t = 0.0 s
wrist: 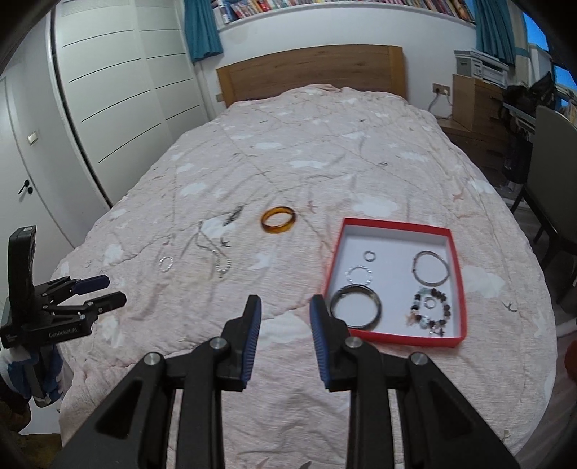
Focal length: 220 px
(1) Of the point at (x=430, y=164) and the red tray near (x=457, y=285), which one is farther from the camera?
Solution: The point at (x=430, y=164).
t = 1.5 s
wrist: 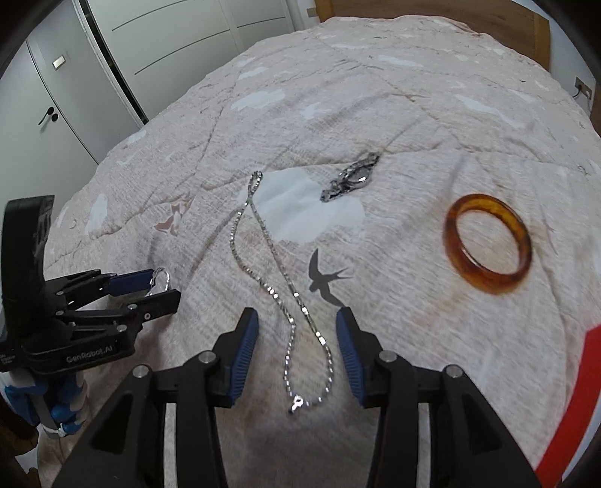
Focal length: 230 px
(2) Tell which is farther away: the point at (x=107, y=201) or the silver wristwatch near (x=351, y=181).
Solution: The point at (x=107, y=201).
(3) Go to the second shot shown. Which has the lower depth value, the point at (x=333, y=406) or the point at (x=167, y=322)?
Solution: The point at (x=333, y=406).
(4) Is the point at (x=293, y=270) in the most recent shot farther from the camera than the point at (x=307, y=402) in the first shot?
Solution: No.
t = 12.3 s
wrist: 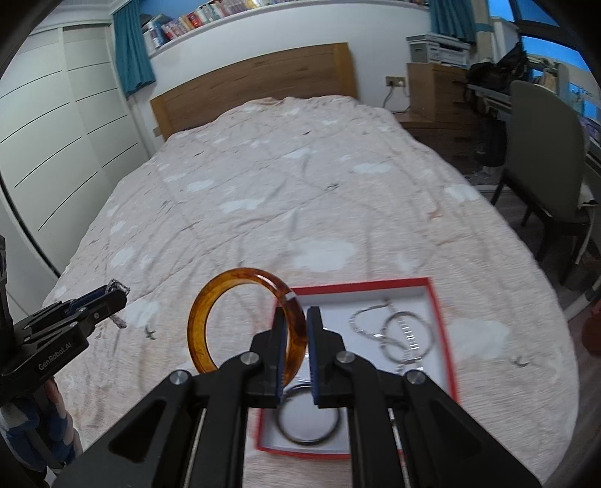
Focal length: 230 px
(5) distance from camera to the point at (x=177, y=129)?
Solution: 58.9 inches.
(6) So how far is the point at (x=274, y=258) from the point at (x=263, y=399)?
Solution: 12.7 inches.
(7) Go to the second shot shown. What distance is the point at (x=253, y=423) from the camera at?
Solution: 4.1 inches.
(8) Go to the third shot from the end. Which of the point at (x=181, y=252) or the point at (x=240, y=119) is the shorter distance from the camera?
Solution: The point at (x=181, y=252).
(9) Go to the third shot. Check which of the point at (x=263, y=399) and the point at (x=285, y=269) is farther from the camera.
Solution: The point at (x=285, y=269).
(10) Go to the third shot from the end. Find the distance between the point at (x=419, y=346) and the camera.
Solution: 8.9 inches.
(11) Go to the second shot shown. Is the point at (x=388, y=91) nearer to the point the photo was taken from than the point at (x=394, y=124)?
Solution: No.
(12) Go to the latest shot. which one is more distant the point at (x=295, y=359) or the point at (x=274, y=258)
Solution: The point at (x=274, y=258).
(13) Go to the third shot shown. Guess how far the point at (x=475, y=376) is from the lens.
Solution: 7.0 inches.
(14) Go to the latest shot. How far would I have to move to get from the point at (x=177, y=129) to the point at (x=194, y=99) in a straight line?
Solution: 11.4 inches.
